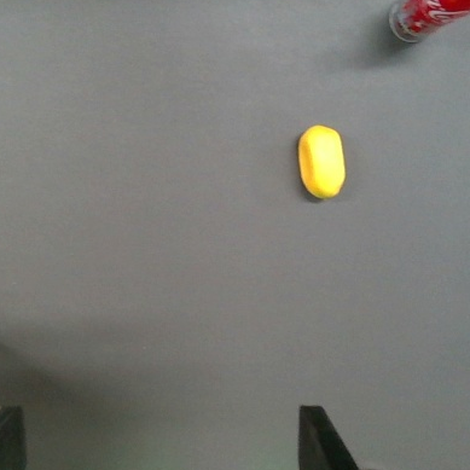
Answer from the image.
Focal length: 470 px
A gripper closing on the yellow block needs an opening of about 5 centimetres.
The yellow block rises 4 centimetres from the table.
